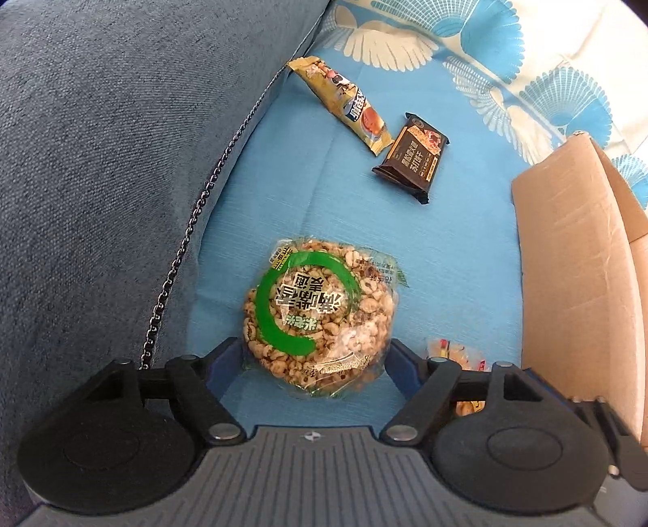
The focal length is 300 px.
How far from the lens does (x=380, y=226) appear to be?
0.228 m

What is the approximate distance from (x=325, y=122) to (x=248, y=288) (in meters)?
0.171

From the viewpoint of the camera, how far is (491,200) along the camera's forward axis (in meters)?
0.284

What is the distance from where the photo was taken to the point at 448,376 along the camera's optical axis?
0.085 metres

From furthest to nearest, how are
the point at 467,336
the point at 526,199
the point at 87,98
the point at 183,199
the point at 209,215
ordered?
the point at 526,199, the point at 467,336, the point at 209,215, the point at 183,199, the point at 87,98

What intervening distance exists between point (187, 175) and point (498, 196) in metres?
0.322

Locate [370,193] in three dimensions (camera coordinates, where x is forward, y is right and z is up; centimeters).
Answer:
(23.6, 4.4, 6.3)

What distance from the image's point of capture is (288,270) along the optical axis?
0.142m

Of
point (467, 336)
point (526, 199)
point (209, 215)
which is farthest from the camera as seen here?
point (526, 199)

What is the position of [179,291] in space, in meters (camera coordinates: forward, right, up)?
(0.145, -0.070, -0.010)

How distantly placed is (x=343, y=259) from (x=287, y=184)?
0.341 ft

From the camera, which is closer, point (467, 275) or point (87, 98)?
point (87, 98)

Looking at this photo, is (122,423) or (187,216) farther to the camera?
(187,216)

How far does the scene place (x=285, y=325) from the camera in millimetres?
133

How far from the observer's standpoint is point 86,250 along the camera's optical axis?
64 millimetres

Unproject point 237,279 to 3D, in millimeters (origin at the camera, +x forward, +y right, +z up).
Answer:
(187, -49, -5)

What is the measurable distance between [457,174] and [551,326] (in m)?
0.179

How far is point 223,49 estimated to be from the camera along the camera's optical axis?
0.100 m

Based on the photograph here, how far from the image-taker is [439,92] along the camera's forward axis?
0.329m

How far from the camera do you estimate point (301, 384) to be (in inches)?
5.06

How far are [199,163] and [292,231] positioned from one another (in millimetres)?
90

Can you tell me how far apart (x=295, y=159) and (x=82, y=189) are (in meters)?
0.193
